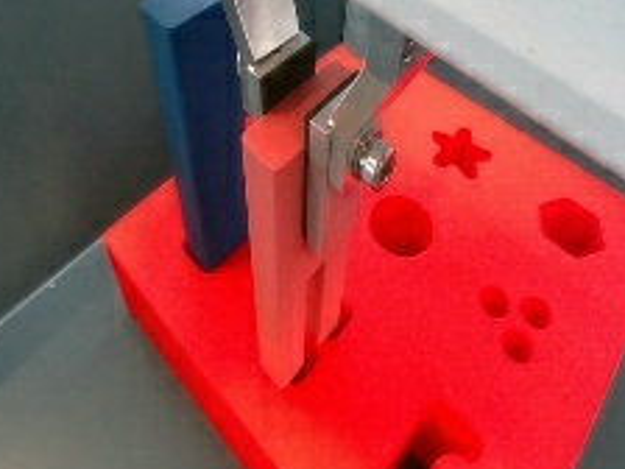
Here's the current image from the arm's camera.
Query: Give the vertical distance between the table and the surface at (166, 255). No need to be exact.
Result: It's 2 inches up.
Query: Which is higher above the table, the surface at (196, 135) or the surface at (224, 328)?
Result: It's the surface at (196, 135).
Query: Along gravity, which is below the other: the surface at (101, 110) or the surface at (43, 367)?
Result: It's the surface at (43, 367).
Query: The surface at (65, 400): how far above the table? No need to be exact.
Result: Its height is 0 inches.
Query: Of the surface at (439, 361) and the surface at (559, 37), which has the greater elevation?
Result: It's the surface at (559, 37).
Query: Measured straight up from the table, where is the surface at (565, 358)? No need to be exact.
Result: Its height is 2 inches.
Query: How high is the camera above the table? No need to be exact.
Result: It's 9 inches up.
